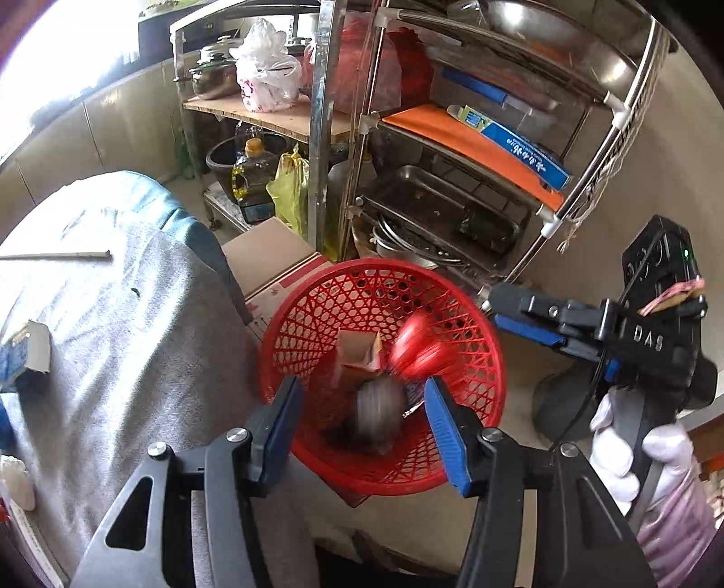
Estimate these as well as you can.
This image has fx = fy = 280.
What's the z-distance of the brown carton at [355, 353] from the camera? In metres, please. 0.290
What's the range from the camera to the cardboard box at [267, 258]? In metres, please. 0.445
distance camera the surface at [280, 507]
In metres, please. 0.173
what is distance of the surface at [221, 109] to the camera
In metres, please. 0.463
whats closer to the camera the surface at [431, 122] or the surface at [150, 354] surface at [150, 354]
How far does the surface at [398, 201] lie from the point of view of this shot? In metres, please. 0.513
